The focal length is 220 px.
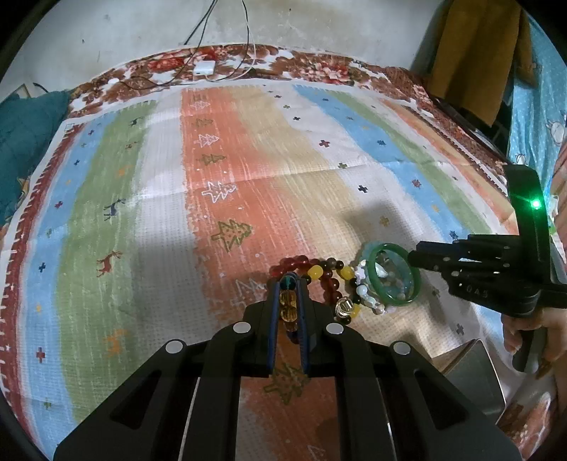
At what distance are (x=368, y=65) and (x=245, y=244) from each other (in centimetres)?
112.9

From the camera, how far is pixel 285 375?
0.487 feet

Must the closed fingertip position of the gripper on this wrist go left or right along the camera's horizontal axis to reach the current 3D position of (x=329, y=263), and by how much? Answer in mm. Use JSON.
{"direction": "right", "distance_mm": 41}

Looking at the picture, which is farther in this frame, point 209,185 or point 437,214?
point 437,214

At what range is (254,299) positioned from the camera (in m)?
0.18

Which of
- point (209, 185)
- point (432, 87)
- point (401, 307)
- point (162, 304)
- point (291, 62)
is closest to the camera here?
point (162, 304)

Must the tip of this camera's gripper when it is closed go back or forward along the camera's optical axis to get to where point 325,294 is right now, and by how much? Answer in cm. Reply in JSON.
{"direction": "forward", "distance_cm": 6.6}

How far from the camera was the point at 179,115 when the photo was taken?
356 mm

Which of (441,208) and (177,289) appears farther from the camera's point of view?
(441,208)

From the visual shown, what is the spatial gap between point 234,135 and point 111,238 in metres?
0.25

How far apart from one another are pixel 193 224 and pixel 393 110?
2.433 ft

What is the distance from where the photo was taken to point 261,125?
0.37 metres

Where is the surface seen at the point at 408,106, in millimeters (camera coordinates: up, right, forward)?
(570, 541, 739)

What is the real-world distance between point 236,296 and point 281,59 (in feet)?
2.78

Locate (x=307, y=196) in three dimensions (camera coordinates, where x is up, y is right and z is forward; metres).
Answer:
(0.047, 0.025, 0.270)

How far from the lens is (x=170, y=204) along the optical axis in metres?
0.23

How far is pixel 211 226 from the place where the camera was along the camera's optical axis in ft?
0.72

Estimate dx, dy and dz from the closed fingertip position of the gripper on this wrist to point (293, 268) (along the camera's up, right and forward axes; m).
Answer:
(0.002, 0.006, 0.072)

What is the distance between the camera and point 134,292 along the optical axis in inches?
6.35

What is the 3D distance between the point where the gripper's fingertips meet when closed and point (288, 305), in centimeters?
1.5

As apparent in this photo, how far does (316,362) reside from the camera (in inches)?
2.44

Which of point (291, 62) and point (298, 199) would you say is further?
point (291, 62)

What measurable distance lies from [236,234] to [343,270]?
115mm

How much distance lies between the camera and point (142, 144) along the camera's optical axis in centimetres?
28.9

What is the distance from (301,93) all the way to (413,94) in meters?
0.73

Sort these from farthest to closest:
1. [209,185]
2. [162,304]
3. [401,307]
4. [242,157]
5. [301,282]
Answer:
1. [242,157]
2. [209,185]
3. [401,307]
4. [162,304]
5. [301,282]

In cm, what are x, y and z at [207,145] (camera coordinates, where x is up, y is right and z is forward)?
(14.0, -12.6, 30.6)
